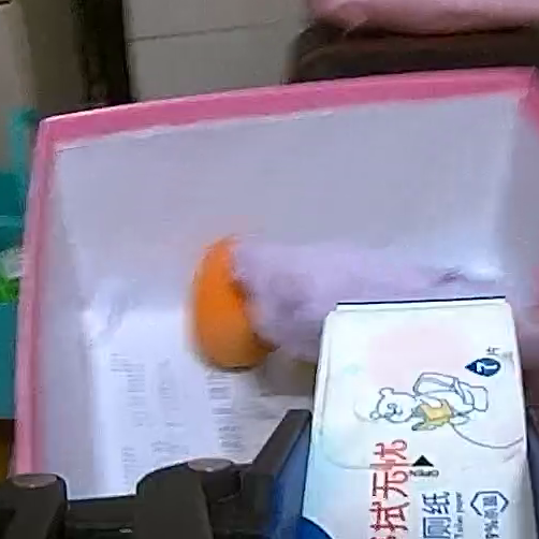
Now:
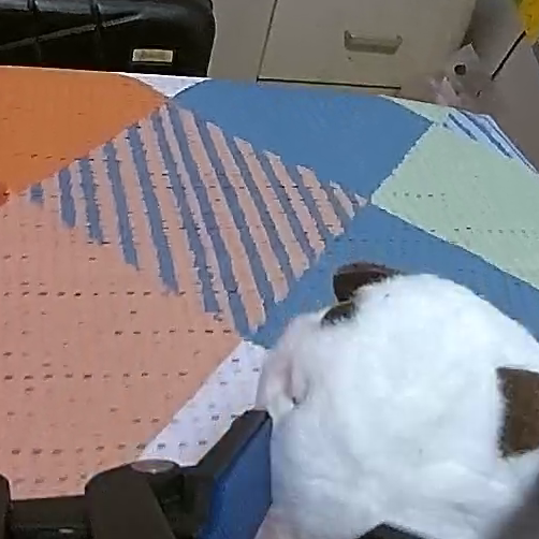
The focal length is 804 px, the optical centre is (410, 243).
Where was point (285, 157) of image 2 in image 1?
out of view
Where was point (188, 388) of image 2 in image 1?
out of view
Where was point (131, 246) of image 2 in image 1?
out of view
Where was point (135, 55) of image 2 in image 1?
hidden
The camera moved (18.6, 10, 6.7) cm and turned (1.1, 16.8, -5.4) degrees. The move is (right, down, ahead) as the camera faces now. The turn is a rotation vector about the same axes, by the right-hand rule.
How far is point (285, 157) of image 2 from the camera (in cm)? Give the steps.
Match in image 1: out of view, so can't triangulate
Depth: about 39.7 cm
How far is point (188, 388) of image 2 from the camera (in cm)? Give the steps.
Match in image 1: out of view, so can't triangulate
Depth: about 25.9 cm
